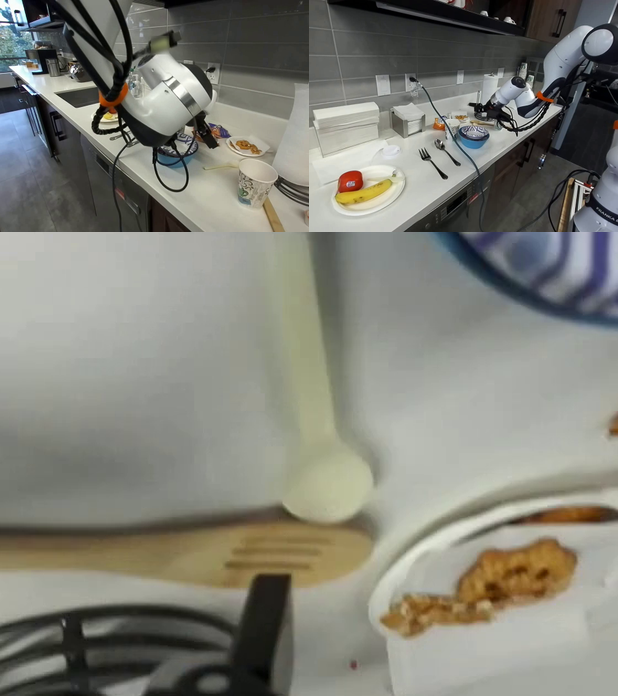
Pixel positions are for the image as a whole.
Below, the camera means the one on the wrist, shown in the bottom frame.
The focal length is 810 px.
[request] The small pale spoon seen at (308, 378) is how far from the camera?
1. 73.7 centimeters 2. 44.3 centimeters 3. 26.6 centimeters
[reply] 3.
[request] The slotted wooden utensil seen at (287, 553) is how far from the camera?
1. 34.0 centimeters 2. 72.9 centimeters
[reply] 1.
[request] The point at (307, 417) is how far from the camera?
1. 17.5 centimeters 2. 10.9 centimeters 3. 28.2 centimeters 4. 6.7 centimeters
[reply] 3.
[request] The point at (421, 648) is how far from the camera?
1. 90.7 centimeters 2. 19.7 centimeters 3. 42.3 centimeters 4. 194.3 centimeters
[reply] 3.
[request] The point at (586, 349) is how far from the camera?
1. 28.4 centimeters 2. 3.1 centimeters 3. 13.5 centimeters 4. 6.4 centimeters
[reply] 1.
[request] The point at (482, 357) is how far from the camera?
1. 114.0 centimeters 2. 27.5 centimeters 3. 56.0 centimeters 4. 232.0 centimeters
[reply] 2.
